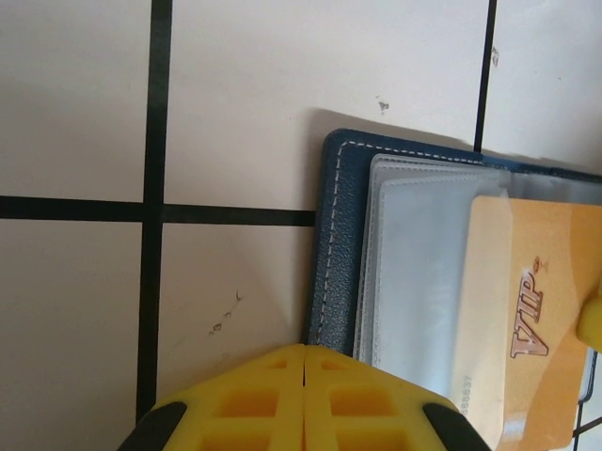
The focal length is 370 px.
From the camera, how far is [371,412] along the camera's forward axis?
2.82 inches

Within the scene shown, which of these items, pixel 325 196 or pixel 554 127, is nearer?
pixel 325 196

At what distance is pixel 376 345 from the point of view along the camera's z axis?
10.1 cm

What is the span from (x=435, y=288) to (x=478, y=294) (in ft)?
0.06

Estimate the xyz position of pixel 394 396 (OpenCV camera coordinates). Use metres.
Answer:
(0.017, 0.030, 0.066)

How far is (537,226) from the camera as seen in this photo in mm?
118

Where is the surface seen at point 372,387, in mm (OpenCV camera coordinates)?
(14, 30, 70)

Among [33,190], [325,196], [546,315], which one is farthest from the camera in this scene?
[546,315]

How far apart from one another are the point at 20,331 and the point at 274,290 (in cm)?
5.1

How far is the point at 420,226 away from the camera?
10.3cm

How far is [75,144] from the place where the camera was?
0.07 meters

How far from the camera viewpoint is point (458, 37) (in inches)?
4.42

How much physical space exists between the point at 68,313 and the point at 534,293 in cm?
13.2

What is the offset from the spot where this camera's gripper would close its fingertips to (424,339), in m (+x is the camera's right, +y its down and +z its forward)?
(0.035, -0.001, 0.015)

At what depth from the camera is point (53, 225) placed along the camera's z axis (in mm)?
67

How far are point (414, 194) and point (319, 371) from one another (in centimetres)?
5.4

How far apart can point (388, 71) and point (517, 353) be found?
0.326 feet

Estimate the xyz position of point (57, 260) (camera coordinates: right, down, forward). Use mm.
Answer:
(-45, 6, 68)

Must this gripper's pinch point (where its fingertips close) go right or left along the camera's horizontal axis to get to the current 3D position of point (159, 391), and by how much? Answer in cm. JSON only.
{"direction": "left", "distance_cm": 3.2}

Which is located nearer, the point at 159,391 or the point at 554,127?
the point at 159,391

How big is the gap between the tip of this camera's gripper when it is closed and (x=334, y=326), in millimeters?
12

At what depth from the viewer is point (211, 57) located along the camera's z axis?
0.08 metres

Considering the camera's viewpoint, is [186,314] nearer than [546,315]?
Yes

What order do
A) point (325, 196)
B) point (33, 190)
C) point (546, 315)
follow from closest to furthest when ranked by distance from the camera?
1. point (33, 190)
2. point (325, 196)
3. point (546, 315)

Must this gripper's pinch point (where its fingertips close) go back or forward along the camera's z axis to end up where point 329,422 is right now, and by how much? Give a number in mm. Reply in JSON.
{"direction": "back", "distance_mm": 35}

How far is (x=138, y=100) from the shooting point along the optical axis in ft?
0.23

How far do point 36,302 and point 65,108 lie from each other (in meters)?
0.04
